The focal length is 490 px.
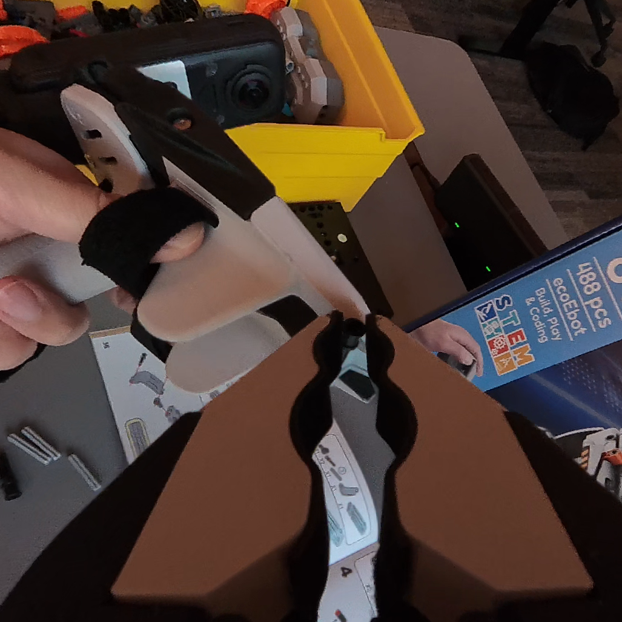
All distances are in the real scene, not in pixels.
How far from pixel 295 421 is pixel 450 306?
24.7 centimetres

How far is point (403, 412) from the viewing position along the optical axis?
0.312 feet

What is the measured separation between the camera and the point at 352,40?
406mm

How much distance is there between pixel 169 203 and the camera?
6.51 inches

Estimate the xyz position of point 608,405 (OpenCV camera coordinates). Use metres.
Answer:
(0.160, 0.051, 0.240)

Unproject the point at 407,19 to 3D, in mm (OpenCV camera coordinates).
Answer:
(416, -1171, 2095)

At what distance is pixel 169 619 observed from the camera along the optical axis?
6.0cm

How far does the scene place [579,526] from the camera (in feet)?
0.216

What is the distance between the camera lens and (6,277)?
164 mm

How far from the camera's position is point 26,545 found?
0.247 m

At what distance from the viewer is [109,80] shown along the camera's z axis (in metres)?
0.182

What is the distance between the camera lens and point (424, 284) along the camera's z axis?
42.2 cm

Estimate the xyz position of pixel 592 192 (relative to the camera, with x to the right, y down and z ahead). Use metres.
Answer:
(1.180, -0.482, 1.973)
